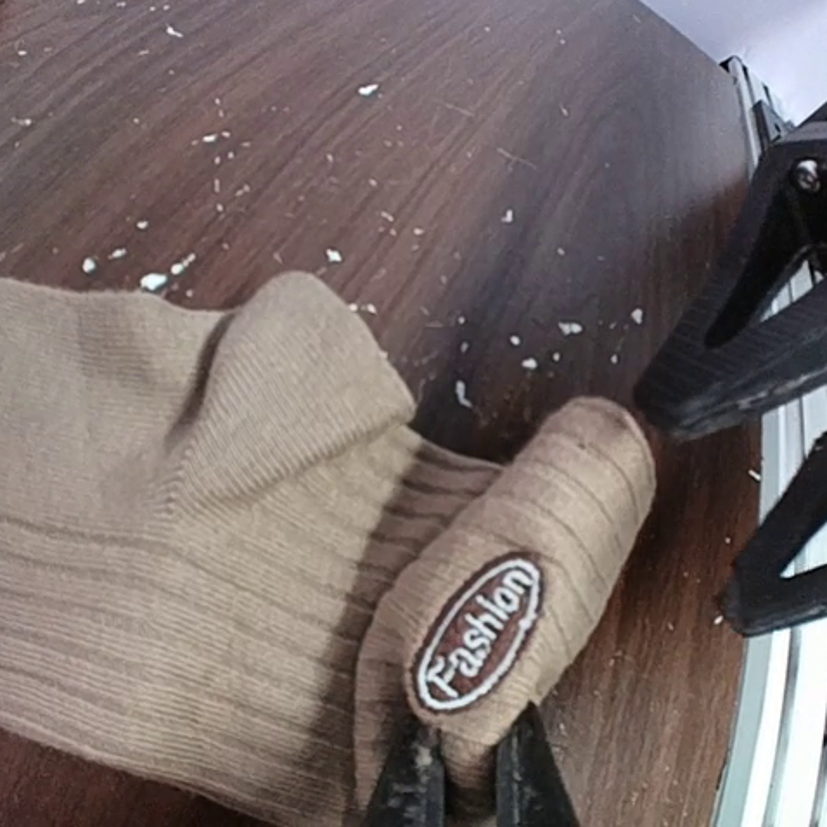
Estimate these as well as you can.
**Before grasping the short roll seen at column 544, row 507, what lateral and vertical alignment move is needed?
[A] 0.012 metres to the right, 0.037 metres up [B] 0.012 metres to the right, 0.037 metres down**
[A]

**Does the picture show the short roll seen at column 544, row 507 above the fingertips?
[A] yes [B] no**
[A]

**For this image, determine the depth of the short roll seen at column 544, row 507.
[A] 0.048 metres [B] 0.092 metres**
[B]

